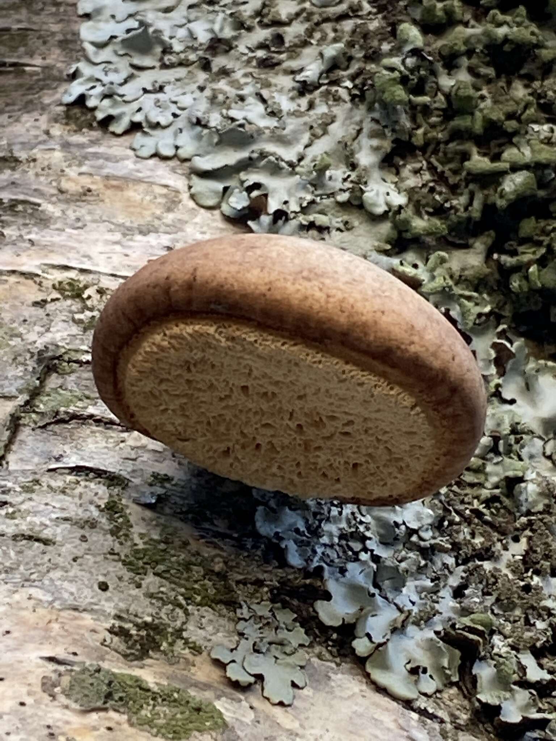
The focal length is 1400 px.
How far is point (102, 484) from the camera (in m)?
0.33
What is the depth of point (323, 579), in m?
0.32
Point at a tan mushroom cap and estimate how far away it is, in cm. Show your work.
Location: (291, 371)
Edge pixels: (101, 317), (481, 424)
Size in the image = sqrt((481 - 101)**2 + (424 - 317)**2) = 395 px
Real size ~ 8.2 cm
Depth = focal length * real size / size in the image = 1400 * 8.2 / 395 = 29.1 cm
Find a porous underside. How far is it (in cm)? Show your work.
Location: (274, 410)
Edge pixels: (121, 359), (432, 461)
Size in the image = sqrt((432 - 121)**2 + (461 - 359)**2) = 327 px
Real size ~ 7.1 cm
Depth = focal length * real size / size in the image = 1400 * 7.1 / 327 = 30.4 cm
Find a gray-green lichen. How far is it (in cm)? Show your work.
Location: (267, 651)
Edge pixels: (253, 603), (283, 704)
Size in the image = sqrt((283 - 253)**2 + (704 - 603)**2) = 105 px
Real size ~ 2.3 cm
Depth = focal length * real size / size in the image = 1400 * 2.3 / 105 = 30.7 cm
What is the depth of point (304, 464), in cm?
31.8
